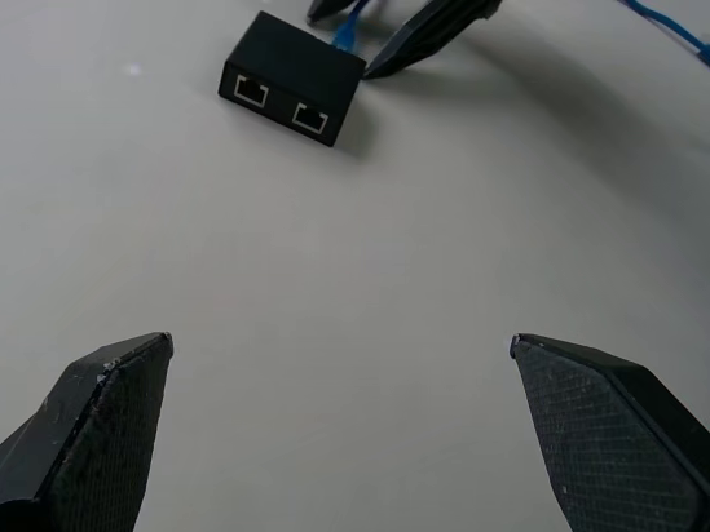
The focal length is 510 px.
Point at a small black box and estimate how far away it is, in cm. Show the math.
Pixel: (283, 74)
Edges: (234, 50), (349, 104)
Apparent span = √((349 − 234)² + (104 − 50)²) = 127 px
True span ≈ 5.2 cm
Depth = focal length × true span / apparent span = 510 × 5.2 / 127 = 20.9 cm
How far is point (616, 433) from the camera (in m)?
0.071
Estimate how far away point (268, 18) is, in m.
0.222
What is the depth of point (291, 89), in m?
0.205
